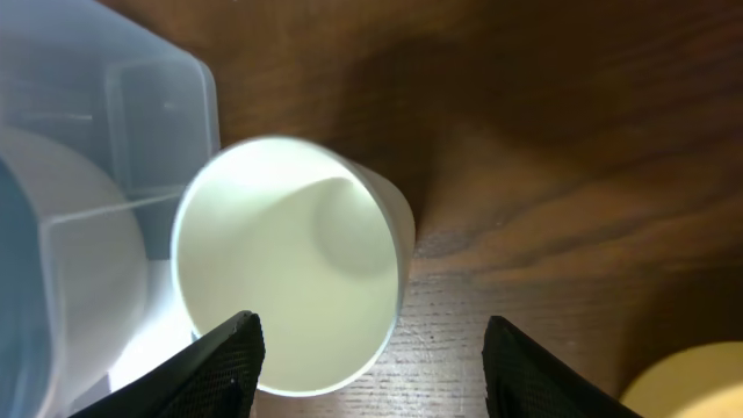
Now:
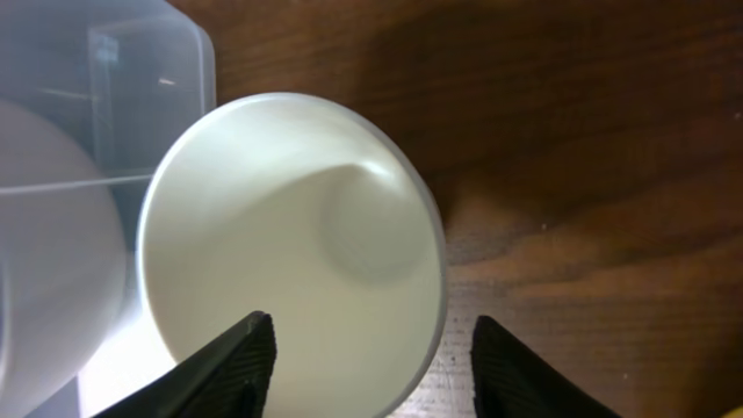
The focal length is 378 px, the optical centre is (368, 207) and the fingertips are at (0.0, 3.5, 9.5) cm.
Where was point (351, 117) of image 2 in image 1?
[330, 153]
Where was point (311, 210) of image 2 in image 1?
[306, 218]
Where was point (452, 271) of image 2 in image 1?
[427, 263]
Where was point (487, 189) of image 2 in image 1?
[450, 195]
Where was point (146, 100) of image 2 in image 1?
[158, 128]
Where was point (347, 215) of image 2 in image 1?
[336, 220]
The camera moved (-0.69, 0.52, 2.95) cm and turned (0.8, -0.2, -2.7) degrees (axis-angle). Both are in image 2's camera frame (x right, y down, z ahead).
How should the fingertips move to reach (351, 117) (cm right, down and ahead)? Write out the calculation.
Match in image 1: (330, 153)
Lens distortion: small
Without the rotation = (330, 153) rotated by (-0.8, 0.2, 2.7) degrees = (334, 157)
Shift in y = 157 - 117 = 40 px
Pixels from centre = 157 - 207 = -50 px
Depth = (focal length * move down - pixels from centre * move ahead) / shift = (378 * 0.52 - (-50) * 2.95) / 40 = (196.56 - (-147.5)) / 40 = 344.06 / 40 = 8.6 cm
Right of the camera = (x - centre x) * depth / focal length = (351 - 368) * 8.6 / 378 = -0.4 cm
Down from the camera = (y - centre y) * depth / focal length = (117 - 207) * 8.6 / 378 = -2.0 cm
Offset = (right, down, depth) - fingertips = (-0.4, -2.0, 8.6) - (0.0, 3.5, 9.5) = (-0.4, -5.5, -0.9) cm
Is that point where the fingertips would close? no
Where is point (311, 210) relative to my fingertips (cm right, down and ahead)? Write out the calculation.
Match in image 1: (306, 218)
Lens distortion: small
Without the rotation = (306, 218) rotated by (-0.8, 0.2, 2.7) degrees = (307, 220)
Shift in y = 220 - 210 = 10 px
Pixels from centre = 220 - 207 = 13 px
Depth = (focal length * move down - pixels from centre * move ahead) / shift = (378 * 0.52 - 13 * 2.95) / 10 = (196.56 - 38.35) / 10 = 158.21 / 10 = 15.8 cm
Right of the camera = (x - centre x) * depth / focal length = (311 - 368) * 15.8 / 378 = -2.4 cm
Down from the camera = (y - centre y) * depth / focal length = (210 - 207) * 15.8 / 378 = 0.1 cm
Offset = (right, down, depth) - fingertips = (-2.4, 0.1, 15.8) - (0.0, 3.5, 9.5) = (-2.4, -3.4, 6.3) cm
Is that point where the fingertips would close? no
